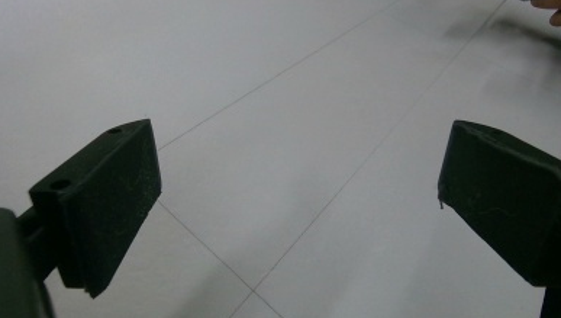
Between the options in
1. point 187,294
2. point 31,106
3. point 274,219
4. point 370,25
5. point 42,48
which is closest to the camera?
point 187,294

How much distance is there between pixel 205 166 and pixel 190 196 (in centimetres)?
2.1

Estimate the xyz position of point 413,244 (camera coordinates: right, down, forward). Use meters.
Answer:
(0.069, 0.044, 0.163)

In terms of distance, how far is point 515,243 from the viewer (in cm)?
7.0

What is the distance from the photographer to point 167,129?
187 millimetres

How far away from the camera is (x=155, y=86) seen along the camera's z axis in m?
0.212

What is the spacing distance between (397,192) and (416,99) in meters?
0.100

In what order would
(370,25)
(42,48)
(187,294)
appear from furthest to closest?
(370,25) → (42,48) → (187,294)

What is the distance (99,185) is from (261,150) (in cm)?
12.5

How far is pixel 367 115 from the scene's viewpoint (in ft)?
0.740

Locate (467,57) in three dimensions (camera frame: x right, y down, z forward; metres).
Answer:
(0.182, -0.099, 0.305)

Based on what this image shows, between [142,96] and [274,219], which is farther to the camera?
[142,96]

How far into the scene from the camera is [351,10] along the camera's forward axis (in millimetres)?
334

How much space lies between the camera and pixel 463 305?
0.146 metres

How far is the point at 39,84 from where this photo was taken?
0.195 m

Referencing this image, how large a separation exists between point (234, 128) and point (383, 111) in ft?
0.366

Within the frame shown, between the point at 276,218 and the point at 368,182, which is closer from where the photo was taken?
the point at 276,218

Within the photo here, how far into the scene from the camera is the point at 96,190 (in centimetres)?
6.6

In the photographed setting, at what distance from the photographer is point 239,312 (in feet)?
0.421

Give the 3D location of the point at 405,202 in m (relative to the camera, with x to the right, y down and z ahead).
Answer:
(0.071, 0.025, 0.180)

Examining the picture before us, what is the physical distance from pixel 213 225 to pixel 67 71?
152 millimetres

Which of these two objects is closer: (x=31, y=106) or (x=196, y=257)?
(x=196, y=257)

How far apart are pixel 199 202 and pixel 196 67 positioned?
11.7 centimetres
